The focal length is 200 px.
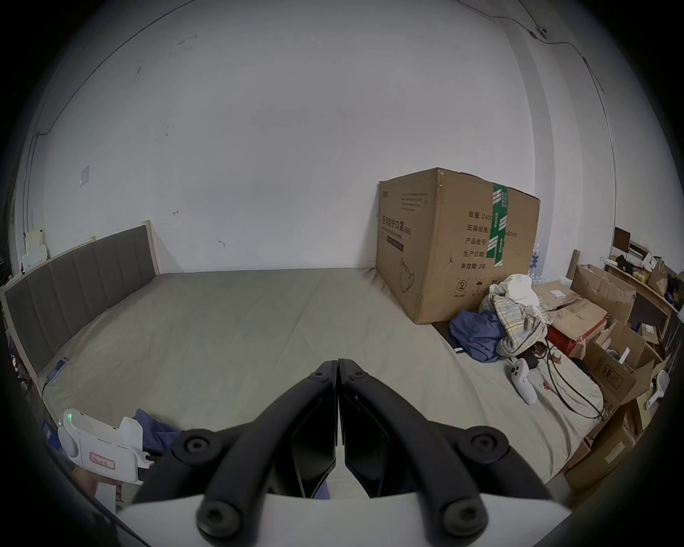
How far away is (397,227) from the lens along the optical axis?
0.807 m

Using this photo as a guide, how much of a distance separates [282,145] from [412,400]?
120.3cm

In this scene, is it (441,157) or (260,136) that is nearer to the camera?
(260,136)

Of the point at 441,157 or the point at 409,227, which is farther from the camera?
the point at 441,157

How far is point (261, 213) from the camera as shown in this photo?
3.398 feet

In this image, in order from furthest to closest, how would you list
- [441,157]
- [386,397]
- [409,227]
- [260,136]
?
[441,157]
[260,136]
[409,227]
[386,397]

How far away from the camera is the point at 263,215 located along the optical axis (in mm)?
1041

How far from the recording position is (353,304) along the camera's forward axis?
29.96 inches

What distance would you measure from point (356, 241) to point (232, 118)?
1.047m

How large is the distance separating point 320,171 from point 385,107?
553 mm

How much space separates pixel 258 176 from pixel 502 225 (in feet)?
3.759

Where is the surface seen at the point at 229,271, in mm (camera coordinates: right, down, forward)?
(-666, -18, 1081)

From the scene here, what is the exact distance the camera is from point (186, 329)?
0.545m

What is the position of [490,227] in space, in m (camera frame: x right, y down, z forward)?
(0.484, -0.152, 0.535)

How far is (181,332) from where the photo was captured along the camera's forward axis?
1.728ft

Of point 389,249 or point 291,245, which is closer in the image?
point 389,249

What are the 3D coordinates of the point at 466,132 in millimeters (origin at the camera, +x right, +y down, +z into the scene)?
(812, -925, 945)

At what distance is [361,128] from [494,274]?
0.967 metres

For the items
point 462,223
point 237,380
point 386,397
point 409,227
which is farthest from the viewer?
point 409,227

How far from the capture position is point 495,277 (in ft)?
1.965

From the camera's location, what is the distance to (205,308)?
67.9cm

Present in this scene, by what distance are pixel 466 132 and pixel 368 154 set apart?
0.716 metres

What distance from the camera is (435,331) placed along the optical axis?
0.597 m
